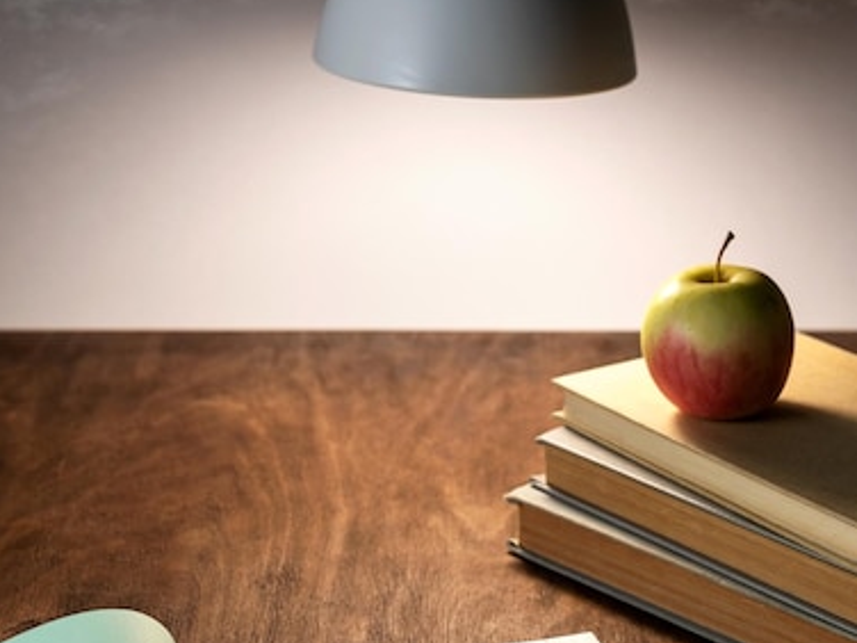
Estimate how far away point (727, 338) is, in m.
1.21
